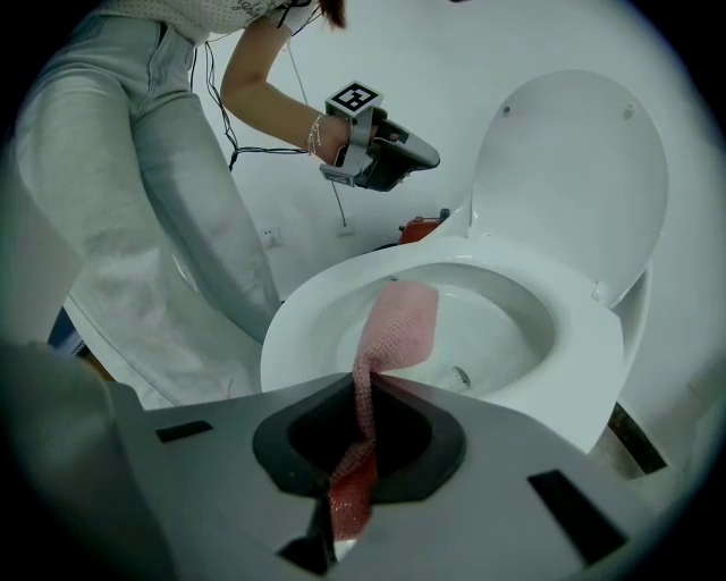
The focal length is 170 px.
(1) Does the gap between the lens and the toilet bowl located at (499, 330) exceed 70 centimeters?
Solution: no
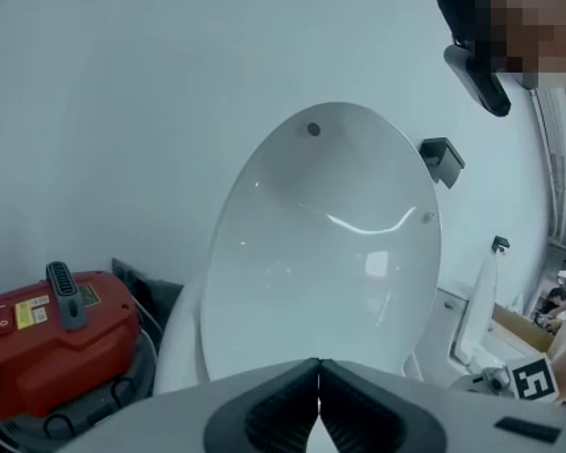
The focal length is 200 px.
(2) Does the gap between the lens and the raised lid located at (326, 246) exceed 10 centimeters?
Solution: yes
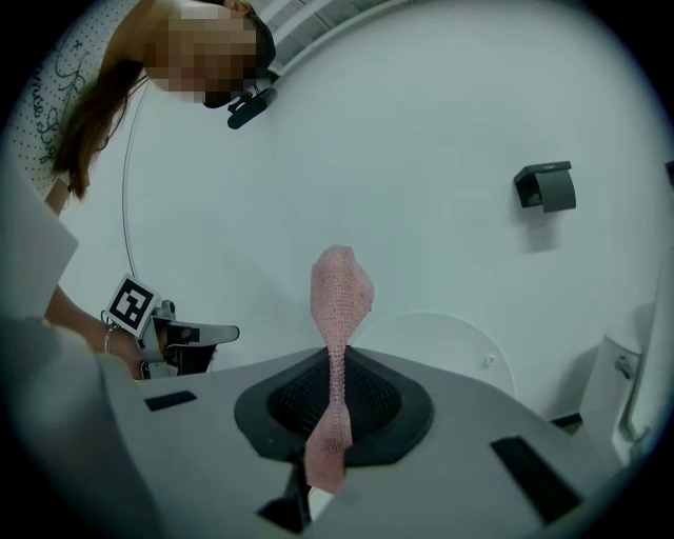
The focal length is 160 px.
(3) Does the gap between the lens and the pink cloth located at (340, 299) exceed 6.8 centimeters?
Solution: yes
